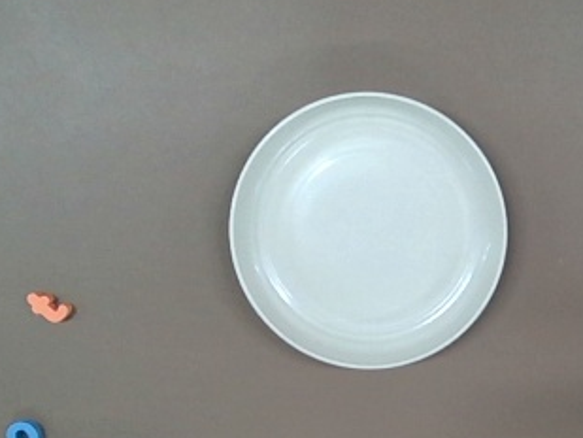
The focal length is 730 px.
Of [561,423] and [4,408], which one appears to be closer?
[561,423]

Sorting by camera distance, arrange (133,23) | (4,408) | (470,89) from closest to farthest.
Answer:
(470,89), (133,23), (4,408)

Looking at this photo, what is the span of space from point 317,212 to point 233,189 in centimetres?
6.5

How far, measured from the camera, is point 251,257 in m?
0.549

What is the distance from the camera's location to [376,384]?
55.5 centimetres

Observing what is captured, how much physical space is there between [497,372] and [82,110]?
0.363m

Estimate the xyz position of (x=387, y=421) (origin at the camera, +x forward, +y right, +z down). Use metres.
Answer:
(0.556, 0.074, 0.159)

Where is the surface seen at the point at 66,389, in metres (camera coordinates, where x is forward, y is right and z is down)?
(0.597, -0.174, 0.135)

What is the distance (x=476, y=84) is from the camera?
0.525 m

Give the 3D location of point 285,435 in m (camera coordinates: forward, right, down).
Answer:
(0.571, -0.005, 0.171)

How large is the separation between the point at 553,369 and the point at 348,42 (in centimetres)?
28.6

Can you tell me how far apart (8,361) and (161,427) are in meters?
0.128

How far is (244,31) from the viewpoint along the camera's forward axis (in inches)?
21.58

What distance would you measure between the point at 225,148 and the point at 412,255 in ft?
0.516

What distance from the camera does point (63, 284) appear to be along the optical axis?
58.8 centimetres

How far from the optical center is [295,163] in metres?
0.545

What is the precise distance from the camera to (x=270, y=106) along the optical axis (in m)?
0.550

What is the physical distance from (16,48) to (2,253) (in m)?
0.150

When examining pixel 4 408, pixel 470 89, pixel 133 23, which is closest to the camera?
pixel 470 89

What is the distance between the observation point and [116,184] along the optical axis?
22.58 inches

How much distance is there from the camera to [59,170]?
0.579m

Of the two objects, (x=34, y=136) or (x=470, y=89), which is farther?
(x=34, y=136)
